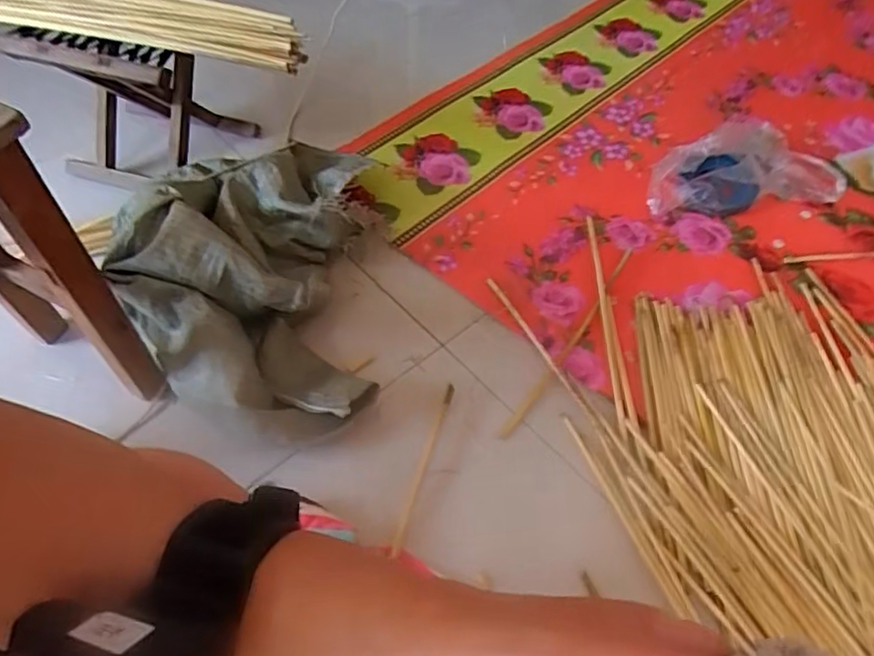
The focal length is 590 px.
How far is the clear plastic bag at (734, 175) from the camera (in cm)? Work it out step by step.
Edge pixels: (646, 202), (843, 176)
Actual span ≈ 38.1 cm
Span in pixels = sqrt((843 - 646)^2 + (202 - 176)^2) = 199 px
Distance = focal length * actual span / span in pixels = 590 * 38.1 / 199 = 113.0 cm
